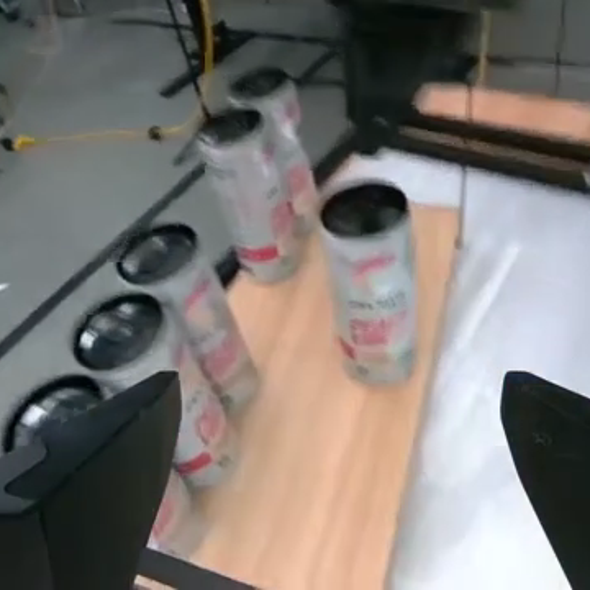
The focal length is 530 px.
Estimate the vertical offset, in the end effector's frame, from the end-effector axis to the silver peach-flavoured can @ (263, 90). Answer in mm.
up: 69 mm
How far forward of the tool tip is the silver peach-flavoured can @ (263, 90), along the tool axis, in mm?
approx. 381 mm
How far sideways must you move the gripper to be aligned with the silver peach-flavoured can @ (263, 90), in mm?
left: 33 mm
